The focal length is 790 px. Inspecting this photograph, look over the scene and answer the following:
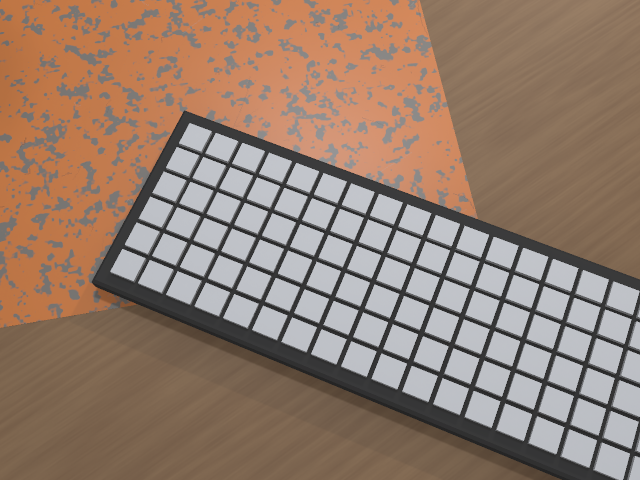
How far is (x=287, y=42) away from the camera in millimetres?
559

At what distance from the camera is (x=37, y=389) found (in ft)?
1.555

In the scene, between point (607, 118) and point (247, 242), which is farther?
point (607, 118)

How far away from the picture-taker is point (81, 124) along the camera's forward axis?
0.537 m

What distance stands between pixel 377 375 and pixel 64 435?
187 mm

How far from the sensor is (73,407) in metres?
0.470

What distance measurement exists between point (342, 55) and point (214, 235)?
16.4cm

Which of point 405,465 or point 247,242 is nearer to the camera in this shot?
point 405,465

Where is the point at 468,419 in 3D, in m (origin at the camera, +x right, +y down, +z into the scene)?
(0.085, 0.103, 0.452)

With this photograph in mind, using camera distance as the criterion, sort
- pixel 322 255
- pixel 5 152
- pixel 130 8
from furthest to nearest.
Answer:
pixel 130 8 → pixel 5 152 → pixel 322 255

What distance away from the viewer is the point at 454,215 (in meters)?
0.497

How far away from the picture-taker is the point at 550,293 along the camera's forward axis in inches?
18.71

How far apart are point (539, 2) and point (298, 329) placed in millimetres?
300

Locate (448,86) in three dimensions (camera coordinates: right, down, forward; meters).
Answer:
(0.089, -0.106, 0.546)

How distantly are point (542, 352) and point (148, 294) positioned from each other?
23.7cm

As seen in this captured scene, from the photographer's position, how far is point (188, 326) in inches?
19.18

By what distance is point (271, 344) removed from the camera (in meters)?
0.468
